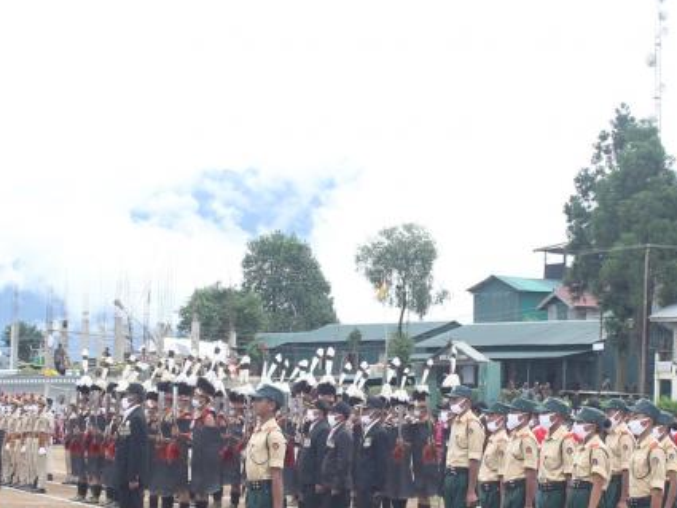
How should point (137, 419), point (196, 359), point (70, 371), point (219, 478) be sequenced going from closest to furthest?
point (137, 419) < point (219, 478) < point (196, 359) < point (70, 371)

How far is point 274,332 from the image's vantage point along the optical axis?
78474mm

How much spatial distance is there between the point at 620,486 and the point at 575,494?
532 mm

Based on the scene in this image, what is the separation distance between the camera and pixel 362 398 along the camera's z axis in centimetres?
2298

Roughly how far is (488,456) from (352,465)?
4110mm

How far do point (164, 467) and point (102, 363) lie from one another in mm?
8995

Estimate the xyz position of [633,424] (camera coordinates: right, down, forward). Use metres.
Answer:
(2.85, 1.65, 14.94)

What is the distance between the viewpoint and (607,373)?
185ft

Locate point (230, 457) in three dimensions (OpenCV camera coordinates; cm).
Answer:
(-167, 314, 2379)

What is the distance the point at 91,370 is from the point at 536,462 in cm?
2260

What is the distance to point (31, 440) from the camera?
29.9 metres

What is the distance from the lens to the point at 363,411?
70.1 feet

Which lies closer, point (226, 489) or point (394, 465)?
point (394, 465)

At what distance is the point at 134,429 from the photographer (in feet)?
56.9

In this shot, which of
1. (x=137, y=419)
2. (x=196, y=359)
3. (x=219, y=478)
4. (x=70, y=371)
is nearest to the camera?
(x=137, y=419)

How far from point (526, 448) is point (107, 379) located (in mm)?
16623

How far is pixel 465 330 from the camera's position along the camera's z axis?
65400mm

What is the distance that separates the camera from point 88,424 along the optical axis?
2680 cm

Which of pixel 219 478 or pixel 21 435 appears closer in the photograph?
pixel 219 478

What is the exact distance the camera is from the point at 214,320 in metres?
72.3

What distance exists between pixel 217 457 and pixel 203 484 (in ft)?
1.82

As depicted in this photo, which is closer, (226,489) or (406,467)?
(406,467)

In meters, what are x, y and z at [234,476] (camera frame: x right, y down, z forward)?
(-1.62, 3.48, 24.14)
